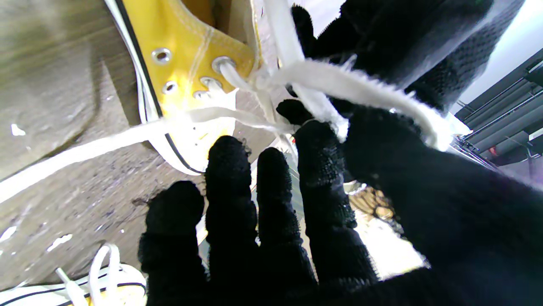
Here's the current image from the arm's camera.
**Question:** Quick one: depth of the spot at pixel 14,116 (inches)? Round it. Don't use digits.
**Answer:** four inches

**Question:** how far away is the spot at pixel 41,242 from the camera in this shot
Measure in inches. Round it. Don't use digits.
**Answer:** seven inches

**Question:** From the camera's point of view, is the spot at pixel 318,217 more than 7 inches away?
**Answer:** no

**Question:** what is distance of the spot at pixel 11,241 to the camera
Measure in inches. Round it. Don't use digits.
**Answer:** six inches

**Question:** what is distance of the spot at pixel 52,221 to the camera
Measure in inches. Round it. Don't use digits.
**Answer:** seven inches

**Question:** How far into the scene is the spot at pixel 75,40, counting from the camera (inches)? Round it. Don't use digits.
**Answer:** four inches

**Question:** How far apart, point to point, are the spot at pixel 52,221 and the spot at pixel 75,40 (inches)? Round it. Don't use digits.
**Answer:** five inches

